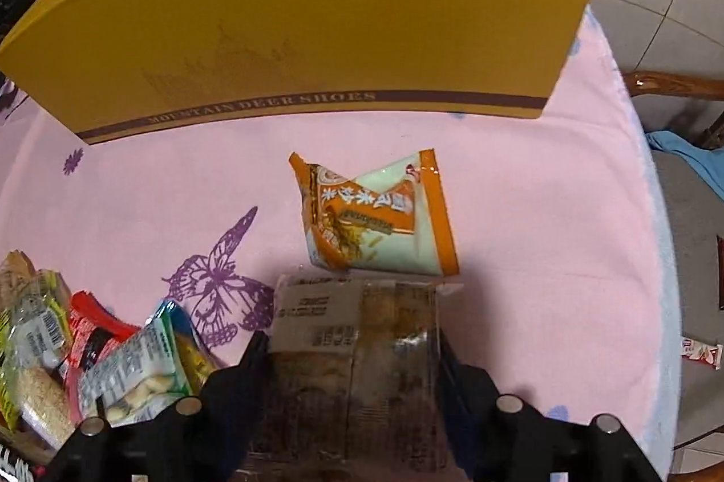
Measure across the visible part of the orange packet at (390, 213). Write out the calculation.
True size ≈ 6.4 cm
Opposite edges: (302, 216), (446, 212)
Size in the image = √((446 − 302)² + (216 − 212)²) = 144 px
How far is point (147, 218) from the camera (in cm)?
18.6
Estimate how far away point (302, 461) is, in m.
0.093
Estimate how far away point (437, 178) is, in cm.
16.0
